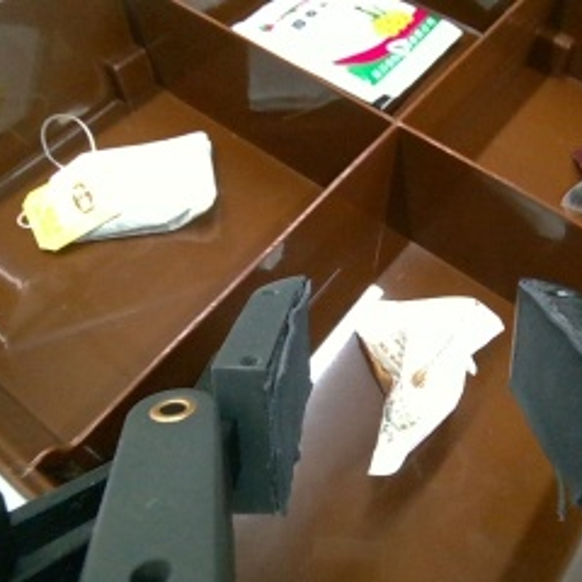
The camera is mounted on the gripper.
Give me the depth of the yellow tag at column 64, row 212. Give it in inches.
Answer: approximately 7.1 in
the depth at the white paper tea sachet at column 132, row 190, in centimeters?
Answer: approximately 18.6 cm
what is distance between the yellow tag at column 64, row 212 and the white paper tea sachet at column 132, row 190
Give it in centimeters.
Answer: approximately 2.4 cm
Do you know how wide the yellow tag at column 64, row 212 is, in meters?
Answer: approximately 0.023 m
